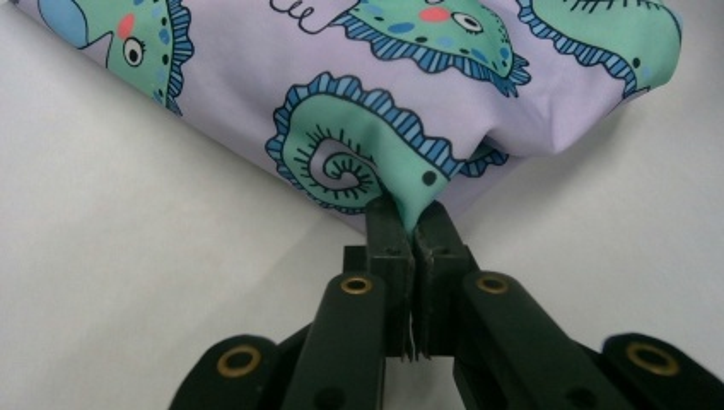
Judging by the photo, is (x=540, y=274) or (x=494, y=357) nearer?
(x=494, y=357)

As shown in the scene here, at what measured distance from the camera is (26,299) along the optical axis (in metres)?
0.125

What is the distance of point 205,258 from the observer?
13.5 centimetres

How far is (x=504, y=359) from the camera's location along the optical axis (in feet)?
0.188

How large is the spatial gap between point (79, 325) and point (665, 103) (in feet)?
0.842

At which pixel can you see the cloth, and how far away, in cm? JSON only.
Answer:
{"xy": [385, 77], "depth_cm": 9.5}

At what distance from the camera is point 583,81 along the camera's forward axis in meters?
0.114

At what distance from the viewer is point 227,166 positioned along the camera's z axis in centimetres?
14.8

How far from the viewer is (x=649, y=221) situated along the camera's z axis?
156mm

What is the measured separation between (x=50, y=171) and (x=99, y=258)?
0.042m

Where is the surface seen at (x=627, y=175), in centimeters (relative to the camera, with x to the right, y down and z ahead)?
(11.6, -1.3, 16.1)

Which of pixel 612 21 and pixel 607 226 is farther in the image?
pixel 607 226

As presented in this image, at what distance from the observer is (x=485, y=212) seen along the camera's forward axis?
0.155 meters

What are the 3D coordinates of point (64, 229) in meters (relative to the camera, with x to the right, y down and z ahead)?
(-0.109, 0.009, 0.134)

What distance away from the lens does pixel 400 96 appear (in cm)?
9.2

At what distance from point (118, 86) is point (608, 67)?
0.184 metres

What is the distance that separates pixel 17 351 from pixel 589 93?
199 mm

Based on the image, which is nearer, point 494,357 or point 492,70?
point 494,357
